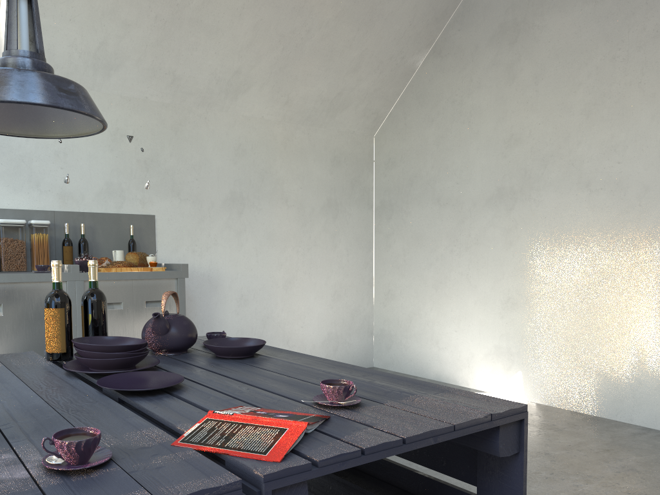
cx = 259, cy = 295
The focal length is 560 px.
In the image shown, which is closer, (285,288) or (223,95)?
(223,95)

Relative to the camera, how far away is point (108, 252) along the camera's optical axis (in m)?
4.24

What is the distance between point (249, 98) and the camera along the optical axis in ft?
15.5

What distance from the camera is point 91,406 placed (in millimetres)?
1359

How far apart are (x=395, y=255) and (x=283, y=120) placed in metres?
1.69

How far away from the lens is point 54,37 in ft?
12.2

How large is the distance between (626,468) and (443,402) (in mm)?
2372

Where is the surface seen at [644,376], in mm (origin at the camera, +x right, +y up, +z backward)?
(2568, -540, -3780)

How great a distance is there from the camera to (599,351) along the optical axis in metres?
4.01

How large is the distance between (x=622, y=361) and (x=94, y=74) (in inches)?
165

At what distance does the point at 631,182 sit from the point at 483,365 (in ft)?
5.88

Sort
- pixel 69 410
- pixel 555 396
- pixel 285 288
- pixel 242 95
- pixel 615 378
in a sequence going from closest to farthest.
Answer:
pixel 69 410 → pixel 615 378 → pixel 555 396 → pixel 242 95 → pixel 285 288

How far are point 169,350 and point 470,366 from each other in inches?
142

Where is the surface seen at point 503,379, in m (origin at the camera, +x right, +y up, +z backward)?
(2.00, -0.69, -4.64)

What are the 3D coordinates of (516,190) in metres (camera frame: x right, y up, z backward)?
(2.04, 0.83, -4.47)

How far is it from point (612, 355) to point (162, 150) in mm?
3613

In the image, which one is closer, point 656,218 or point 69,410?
point 69,410

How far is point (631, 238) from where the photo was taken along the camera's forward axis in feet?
12.5

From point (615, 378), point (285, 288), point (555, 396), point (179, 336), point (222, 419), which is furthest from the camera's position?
point (285, 288)

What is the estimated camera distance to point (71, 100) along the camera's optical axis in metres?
1.43

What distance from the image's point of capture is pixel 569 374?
13.8 feet

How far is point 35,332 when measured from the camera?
346 centimetres
